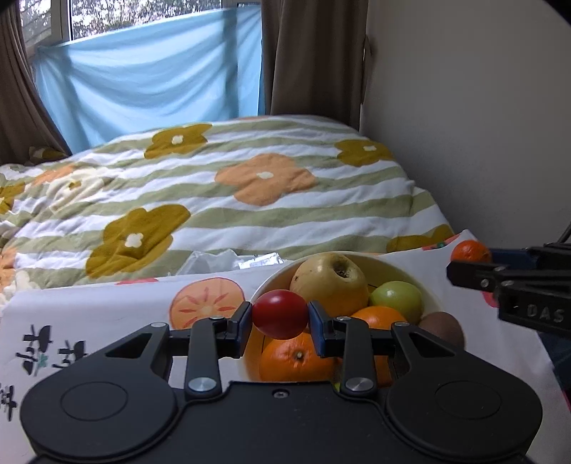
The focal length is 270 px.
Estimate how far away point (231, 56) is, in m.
1.110
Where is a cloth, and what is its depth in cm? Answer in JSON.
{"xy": [181, 70], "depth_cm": 108.9}
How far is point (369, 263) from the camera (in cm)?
26.9
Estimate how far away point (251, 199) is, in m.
0.691
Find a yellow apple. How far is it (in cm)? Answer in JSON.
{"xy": [330, 279], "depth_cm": 20.9}
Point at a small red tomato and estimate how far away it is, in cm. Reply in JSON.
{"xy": [280, 313], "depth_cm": 13.7}
